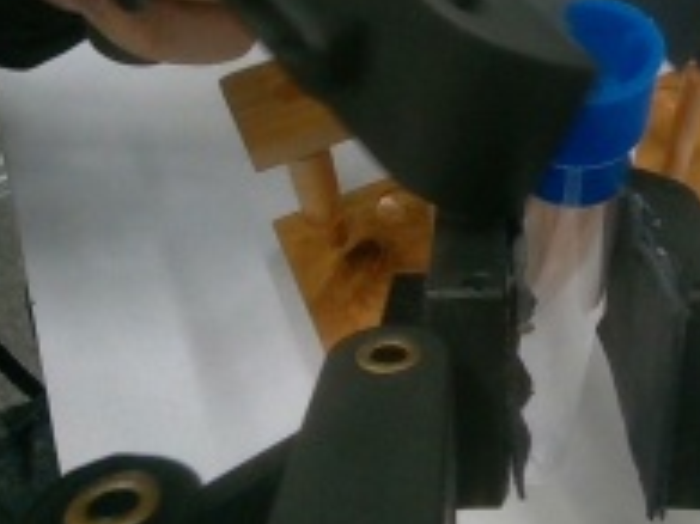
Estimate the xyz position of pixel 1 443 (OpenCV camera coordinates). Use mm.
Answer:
(-134, 70, 340)

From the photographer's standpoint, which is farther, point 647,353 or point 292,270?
point 292,270

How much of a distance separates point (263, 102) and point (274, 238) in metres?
0.09

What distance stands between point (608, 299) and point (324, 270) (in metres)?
0.19

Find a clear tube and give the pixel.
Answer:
(561, 285)

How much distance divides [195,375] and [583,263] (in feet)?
0.69

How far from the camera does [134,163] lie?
344mm

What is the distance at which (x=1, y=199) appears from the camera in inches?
50.28

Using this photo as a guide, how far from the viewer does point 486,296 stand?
0.07 metres

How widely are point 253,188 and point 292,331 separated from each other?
73 millimetres

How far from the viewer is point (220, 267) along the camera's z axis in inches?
11.96

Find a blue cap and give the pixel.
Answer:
(604,102)

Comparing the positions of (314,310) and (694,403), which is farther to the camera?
(314,310)

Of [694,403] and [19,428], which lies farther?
[19,428]

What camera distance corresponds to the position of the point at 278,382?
271 millimetres

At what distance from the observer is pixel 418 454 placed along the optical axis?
6.0cm

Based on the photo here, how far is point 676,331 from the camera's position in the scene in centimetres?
7.1

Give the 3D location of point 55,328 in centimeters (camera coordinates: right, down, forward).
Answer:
(-10.1, 2.2, 29.9)

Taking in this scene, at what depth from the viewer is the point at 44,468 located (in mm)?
331
